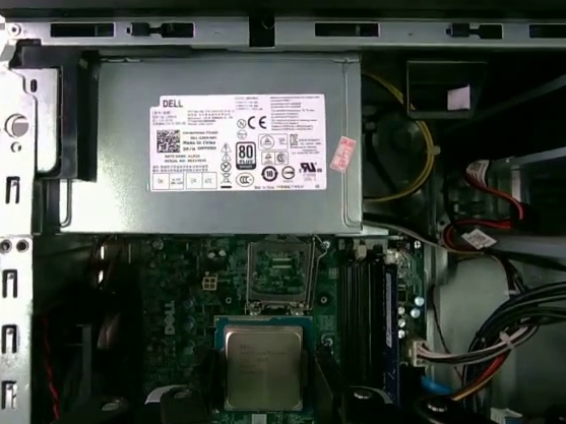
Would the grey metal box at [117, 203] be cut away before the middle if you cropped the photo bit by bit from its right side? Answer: no
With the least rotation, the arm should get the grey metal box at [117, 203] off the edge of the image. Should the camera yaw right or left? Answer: right
